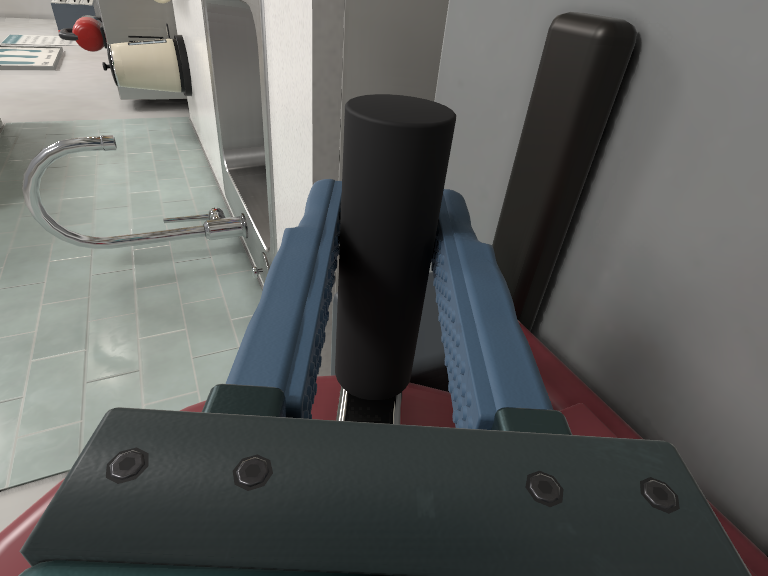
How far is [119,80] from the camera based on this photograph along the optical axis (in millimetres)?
1398

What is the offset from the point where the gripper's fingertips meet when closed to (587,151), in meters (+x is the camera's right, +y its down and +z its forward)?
(0.101, -0.039, 0.063)

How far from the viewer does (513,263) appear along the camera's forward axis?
27.4 cm

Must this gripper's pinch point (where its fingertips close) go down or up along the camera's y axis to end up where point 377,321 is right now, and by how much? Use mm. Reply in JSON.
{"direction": "down", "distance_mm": 40}

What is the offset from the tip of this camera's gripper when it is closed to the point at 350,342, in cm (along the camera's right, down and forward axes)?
(-1.2, 4.8, -1.1)

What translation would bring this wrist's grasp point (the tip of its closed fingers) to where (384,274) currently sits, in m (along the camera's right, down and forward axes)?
(-0.001, 0.026, -0.031)

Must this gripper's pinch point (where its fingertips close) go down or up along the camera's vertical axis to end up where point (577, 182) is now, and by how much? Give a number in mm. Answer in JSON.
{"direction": "up", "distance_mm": 25}

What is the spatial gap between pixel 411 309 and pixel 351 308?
0.063 ft

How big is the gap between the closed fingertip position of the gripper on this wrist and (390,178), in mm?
48

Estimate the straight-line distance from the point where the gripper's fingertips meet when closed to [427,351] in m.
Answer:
0.090

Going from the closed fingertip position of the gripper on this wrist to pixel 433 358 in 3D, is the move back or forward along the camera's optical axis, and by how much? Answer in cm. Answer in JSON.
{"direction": "forward", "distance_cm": 6.0}

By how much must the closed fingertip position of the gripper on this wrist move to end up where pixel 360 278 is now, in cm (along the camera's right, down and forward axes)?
(-0.8, 2.7, -2.8)

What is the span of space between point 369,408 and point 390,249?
65mm

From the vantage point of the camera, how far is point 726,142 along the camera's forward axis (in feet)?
0.599

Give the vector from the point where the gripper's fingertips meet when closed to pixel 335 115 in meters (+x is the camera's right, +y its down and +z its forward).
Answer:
(-0.050, -0.145, 0.296)

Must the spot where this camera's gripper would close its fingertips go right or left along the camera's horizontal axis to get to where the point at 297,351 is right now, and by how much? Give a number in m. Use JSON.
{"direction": "left", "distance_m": 0.018}

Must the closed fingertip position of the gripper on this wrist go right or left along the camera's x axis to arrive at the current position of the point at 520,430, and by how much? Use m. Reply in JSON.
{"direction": "right", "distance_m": 0.022}

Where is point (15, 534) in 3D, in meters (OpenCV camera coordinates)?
(-0.120, 0.080, 0.148)

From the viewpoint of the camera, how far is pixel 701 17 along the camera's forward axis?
18.2cm

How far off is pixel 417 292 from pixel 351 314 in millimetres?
23
